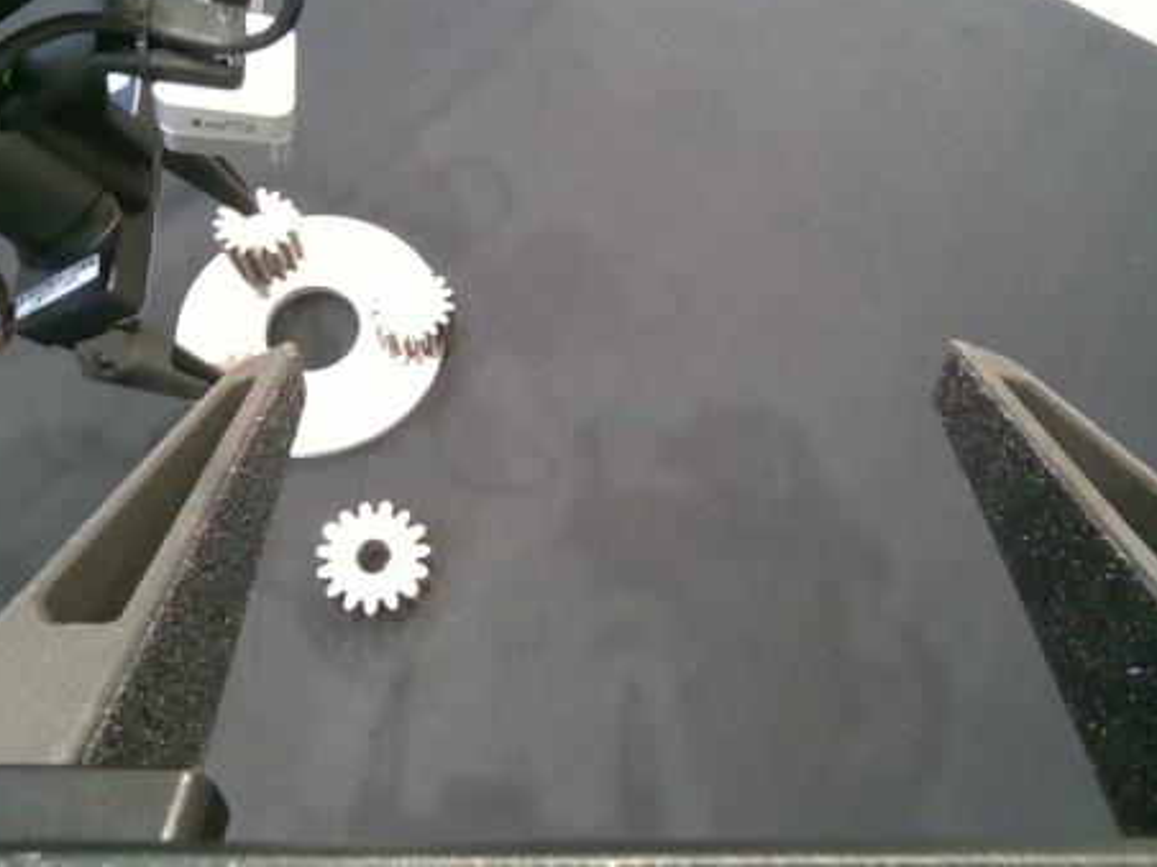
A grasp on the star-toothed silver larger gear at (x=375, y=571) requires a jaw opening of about 0.052 m.
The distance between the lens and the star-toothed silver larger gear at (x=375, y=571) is 0.397 m.
